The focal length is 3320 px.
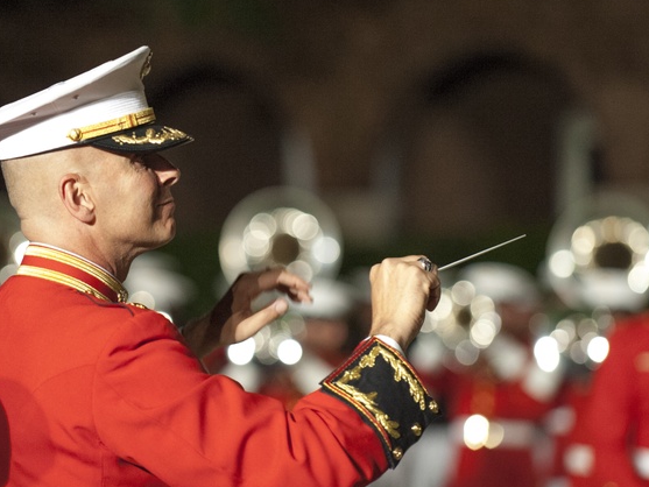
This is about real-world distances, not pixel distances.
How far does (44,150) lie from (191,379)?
73 cm

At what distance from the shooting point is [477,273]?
2293cm

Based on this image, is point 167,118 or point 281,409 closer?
point 281,409

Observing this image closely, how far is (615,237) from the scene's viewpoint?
27.7 metres

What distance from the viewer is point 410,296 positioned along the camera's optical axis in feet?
18.6

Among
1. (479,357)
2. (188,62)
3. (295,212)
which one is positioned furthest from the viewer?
(188,62)

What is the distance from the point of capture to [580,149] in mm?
37436

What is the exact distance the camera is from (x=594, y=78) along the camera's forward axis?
33.8 m

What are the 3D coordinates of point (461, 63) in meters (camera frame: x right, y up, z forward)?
(1.49, 1.95, 36.05)

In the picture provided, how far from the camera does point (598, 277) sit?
24.4 m

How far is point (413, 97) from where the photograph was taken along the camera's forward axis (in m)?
35.8

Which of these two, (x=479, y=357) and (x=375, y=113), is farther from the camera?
(x=375, y=113)

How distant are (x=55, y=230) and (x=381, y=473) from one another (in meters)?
0.90

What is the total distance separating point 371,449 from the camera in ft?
17.9

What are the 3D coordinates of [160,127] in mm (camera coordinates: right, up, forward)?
(-304, 215, 6150)

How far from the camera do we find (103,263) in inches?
242

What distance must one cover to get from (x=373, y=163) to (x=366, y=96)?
0.73 m

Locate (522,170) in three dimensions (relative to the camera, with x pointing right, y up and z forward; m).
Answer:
(2.24, 0.82, 37.70)

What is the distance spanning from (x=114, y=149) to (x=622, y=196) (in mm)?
27383

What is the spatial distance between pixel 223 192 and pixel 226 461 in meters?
33.6

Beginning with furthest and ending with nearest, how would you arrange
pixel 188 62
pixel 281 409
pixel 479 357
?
pixel 188 62 → pixel 479 357 → pixel 281 409

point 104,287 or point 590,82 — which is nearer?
point 104,287

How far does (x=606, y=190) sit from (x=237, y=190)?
637 cm
